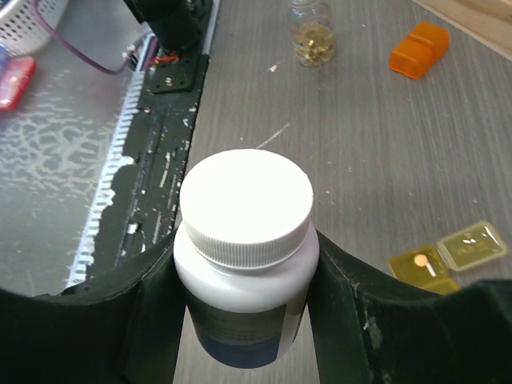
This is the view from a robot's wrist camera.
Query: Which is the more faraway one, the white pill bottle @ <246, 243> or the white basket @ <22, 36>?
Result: the white basket
